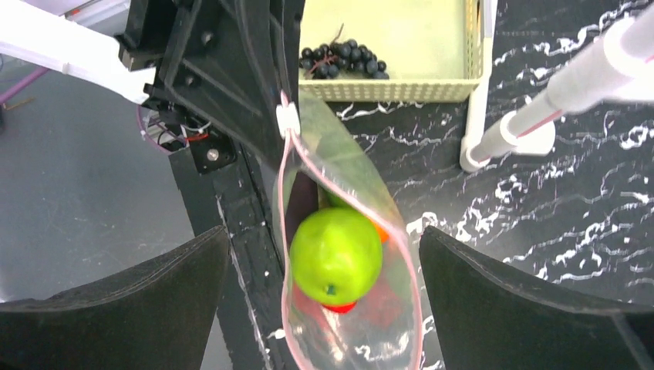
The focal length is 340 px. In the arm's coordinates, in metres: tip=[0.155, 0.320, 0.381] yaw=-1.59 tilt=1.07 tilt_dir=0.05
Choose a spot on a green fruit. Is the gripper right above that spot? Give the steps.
Green fruit: pixel (335, 255)
Going straight down, the gripper lands at: (341, 240)
Error right in the image ≈ -0.004 m
Error up in the image ≈ -0.011 m
Image right, in the arm's axes = (cos(yaw), sin(yaw)) = (cos(-1.59), sin(-1.59)) = (-0.019, -1.000)
Image up, in the arm's axes = (-sin(yaw), cos(yaw)) = (1.000, -0.019)
Move = error right × image right + error up × image up = -0.004 × (-0.019, -1.000) + (-0.011) × (1.000, -0.019) = (-0.011, 0.004) m
New position = tip + move = (0.155, 0.320) + (-0.011, 0.004) = (0.144, 0.324) m
Distance to move = √((-0.011)² + 0.004²) = 0.012 m
Lined up (within 0.02 m)? 0.012 < 0.02, so yes
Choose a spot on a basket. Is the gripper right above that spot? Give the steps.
Basket: pixel (386, 92)
Going straight down, the gripper lands at: (341, 240)
Error right in the image ≈ 0.053 m
Error up in the image ≈ 0.222 m
Image right, in the arm's axes = (cos(yaw), sin(yaw)) = (cos(-1.59), sin(-1.59)) = (-0.019, -1.000)
Image up, in the arm's axes = (-sin(yaw), cos(yaw)) = (1.000, -0.019)
Move = error right × image right + error up × image up = 0.053 × (-0.019, -1.000) + 0.222 × (1.000, -0.019) = (0.221, -0.057) m
New position = tip + move = (0.155, 0.320) + (0.221, -0.057) = (0.376, 0.263) m
Distance to move = √(0.221² + (-0.057)²) = 0.228 m
Lined up (within 0.02 m)? 0.228 ≥ 0.02, so no
